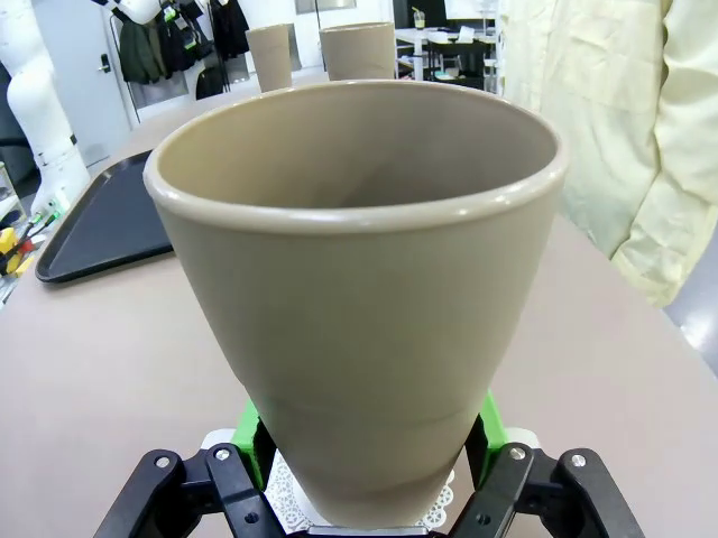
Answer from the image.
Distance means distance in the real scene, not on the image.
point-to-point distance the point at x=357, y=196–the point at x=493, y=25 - 341 cm.
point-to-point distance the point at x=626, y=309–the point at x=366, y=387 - 26 cm.
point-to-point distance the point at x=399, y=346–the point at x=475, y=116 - 6 cm.
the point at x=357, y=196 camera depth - 12 cm.
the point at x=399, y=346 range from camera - 6 cm.
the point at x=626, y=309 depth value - 24 cm.
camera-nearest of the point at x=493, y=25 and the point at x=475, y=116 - The point at x=475, y=116.
